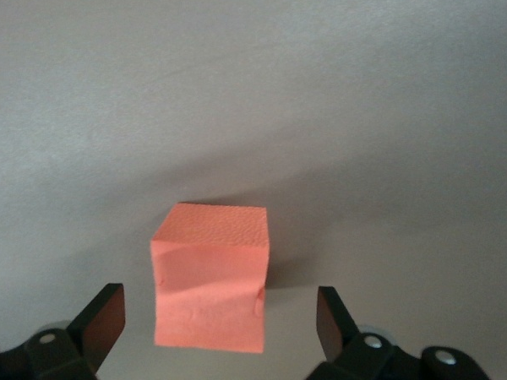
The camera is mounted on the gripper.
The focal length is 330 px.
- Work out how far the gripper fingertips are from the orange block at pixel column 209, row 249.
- 3.0 centimetres
